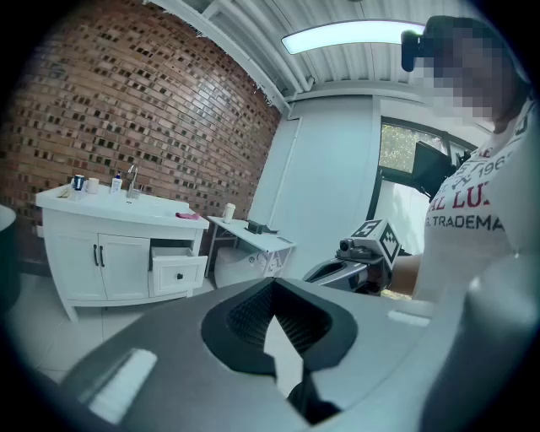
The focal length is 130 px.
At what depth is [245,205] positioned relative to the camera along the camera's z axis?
2.049m

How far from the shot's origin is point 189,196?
1.303 metres

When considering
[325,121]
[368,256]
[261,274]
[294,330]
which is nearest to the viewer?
[294,330]

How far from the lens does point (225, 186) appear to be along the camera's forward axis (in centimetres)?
166.0

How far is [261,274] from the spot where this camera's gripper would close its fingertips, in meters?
1.103

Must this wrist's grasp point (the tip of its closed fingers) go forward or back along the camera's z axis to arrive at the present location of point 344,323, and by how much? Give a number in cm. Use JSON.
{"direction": "back", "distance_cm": 6.6}

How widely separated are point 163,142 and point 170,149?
10.9cm

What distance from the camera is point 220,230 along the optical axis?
144.0 centimetres

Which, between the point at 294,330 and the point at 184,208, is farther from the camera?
the point at 184,208

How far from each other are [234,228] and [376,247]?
1298 millimetres

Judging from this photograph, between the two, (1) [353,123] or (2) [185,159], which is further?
(1) [353,123]

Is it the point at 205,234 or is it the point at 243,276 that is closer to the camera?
the point at 243,276

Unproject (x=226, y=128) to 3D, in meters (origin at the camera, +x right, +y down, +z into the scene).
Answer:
(-0.591, -1.100, 1.411)

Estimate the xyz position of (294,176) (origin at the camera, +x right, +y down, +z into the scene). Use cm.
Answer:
(33.2, -54.4, 181.3)

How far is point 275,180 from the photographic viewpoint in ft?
6.492

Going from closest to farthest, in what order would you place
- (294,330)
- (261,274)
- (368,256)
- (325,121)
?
(294,330) < (368,256) < (261,274) < (325,121)

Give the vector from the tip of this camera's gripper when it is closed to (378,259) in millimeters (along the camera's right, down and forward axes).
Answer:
(159, 19, 50)

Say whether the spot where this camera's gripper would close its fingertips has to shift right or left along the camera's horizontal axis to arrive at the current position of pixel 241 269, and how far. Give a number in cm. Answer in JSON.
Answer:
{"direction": "left", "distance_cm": 30.3}

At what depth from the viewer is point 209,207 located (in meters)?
1.545

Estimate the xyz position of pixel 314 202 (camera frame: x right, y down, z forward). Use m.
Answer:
(0.550, -0.140, 1.613)

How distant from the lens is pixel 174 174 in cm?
110.3

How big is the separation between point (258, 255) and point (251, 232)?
0.992ft

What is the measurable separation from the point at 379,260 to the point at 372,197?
1.502 m

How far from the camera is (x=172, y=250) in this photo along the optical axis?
27.80 inches

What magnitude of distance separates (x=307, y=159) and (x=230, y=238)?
5.093 ft

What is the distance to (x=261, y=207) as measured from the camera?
6.664 ft

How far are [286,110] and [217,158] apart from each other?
179.3 centimetres
